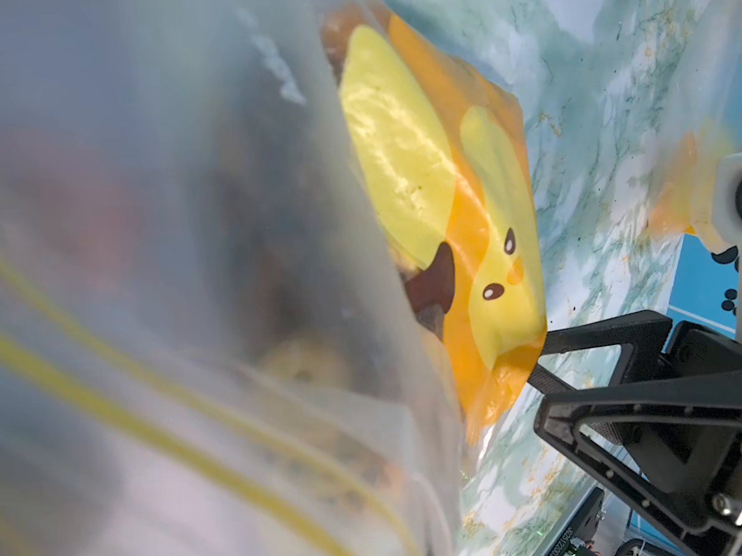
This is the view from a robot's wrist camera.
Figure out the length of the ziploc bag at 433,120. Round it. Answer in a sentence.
I'd put the ziploc bag at 433,120 at 12 centimeters.
